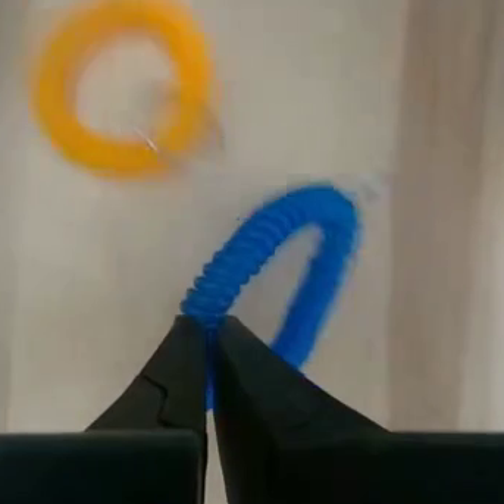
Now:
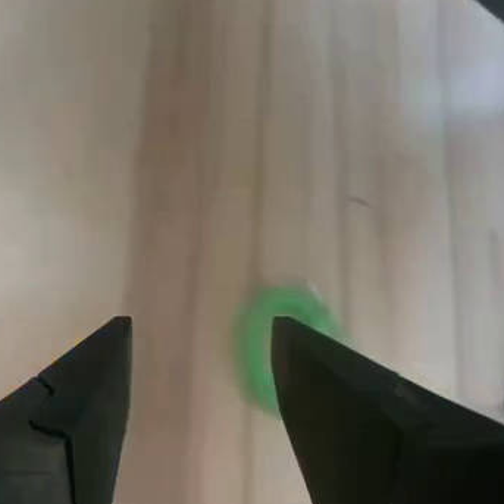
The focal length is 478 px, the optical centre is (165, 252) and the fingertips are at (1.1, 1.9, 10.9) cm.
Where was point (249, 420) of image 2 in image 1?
out of view
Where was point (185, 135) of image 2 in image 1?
out of view
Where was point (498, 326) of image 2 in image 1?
out of view
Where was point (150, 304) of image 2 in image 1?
[432, 81]
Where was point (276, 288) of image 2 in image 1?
out of view
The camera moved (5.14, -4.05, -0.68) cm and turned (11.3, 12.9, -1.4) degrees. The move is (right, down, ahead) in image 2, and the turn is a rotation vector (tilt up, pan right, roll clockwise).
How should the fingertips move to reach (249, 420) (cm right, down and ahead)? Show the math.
Match in image 1: out of view, so can't triangulate
Depth ≈ 17.2 cm
Right of the camera = (x - centre x) · depth / focal length = (249 - 165) · 17.2 / 478 = 3.0 cm
Down from the camera = (y - centre y) · depth / focal length = (420 - 252) · 17.2 / 478 = 6.0 cm
From the fingertips = (right, down, depth) - fingertips = (3.0, 6.0, 17.2) - (1.1, 1.9, 10.9) = (1.9, 4.1, 6.3) cm
Is that point where the fingertips would close? no
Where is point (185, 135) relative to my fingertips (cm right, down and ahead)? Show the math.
Match in image 1: out of view, so can't triangulate
Depth ≈ 18.4 cm
Right of the camera = (x - centre x) · depth / focal length = (185 - 165) · 18.4 / 478 = 0.8 cm
Down from the camera = (y - centre y) · depth / focal length = (135 - 252) · 18.4 / 478 = -4.5 cm
From the fingertips = (right, down, depth) - fingertips = (0.8, -4.5, 18.4) - (1.1, 1.9, 10.9) = (-0.3, -6.4, 7.5) cm
Is that point where the fingertips would close? no
